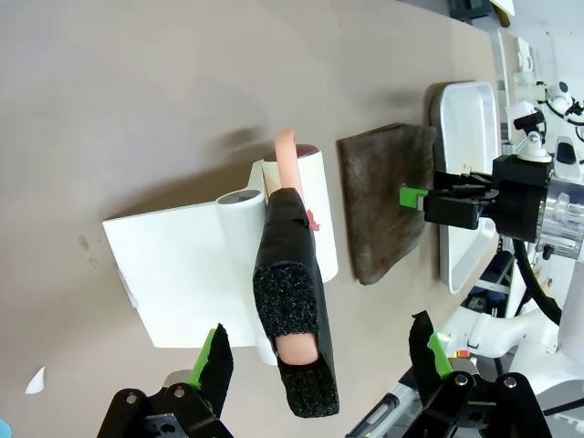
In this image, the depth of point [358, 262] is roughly 36.2 cm.
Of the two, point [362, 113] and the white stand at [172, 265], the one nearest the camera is the white stand at [172, 265].
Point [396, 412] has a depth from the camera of 83.6 cm.
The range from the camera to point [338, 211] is 33.7 cm.
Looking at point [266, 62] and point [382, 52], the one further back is point [382, 52].
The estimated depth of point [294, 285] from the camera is 10.7 cm.
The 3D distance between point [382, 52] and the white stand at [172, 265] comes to 33.1 cm.
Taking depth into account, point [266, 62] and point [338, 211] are 16.2 cm apart.
